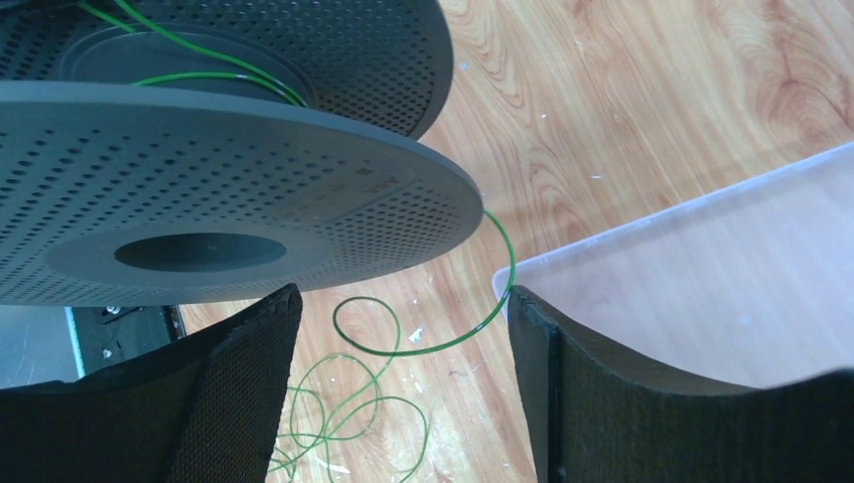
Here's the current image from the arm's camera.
L/R of the perforated inner flange @ 306,180 w.r.t. gripper = left
